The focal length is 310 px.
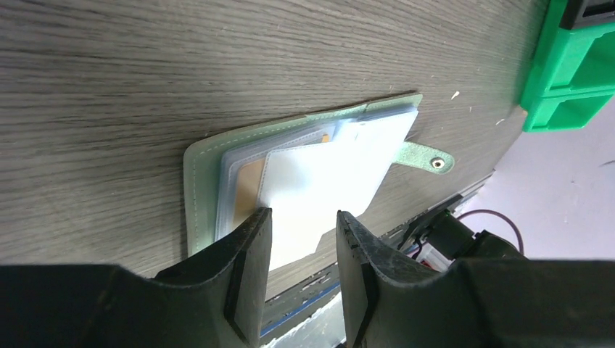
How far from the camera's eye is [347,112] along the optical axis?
0.159 m

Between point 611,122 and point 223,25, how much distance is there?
762 millimetres

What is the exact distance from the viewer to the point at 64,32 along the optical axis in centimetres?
6.9

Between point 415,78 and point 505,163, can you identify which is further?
point 505,163

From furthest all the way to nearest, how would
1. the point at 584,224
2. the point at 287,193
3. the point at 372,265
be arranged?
the point at 584,224 > the point at 287,193 > the point at 372,265

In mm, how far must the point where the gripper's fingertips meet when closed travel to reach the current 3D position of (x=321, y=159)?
30

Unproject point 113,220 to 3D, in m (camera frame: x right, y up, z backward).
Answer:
(-0.068, -0.016, -0.109)

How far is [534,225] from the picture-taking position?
69.1cm

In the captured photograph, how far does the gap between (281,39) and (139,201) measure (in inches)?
3.01

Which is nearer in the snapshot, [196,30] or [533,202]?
[196,30]

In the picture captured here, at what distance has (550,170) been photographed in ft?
2.143

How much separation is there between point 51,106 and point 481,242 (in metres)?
0.544

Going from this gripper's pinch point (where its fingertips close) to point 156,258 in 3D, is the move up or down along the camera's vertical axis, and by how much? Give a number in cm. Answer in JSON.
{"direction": "down", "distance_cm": 1.9}

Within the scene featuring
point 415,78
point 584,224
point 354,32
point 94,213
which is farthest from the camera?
point 584,224

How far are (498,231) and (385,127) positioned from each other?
0.718 metres

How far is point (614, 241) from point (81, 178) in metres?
0.845

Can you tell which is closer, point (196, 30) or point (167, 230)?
point (196, 30)

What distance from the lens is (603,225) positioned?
608 mm

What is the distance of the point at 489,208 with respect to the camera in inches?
29.64

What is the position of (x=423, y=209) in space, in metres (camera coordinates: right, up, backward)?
(0.172, -0.049, -0.462)

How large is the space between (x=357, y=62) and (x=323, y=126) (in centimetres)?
3.3

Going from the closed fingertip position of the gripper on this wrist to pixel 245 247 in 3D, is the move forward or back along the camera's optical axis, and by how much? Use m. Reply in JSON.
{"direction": "back", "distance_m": 0.056}

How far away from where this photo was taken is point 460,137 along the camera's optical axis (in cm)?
34.8

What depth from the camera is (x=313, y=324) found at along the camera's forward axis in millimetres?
436

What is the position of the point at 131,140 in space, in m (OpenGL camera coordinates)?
(-0.054, 0.011, -0.095)

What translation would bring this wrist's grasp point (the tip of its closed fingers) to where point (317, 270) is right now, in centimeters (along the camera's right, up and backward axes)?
(1.2, -7.4, -15.5)

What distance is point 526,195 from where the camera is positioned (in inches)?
27.27
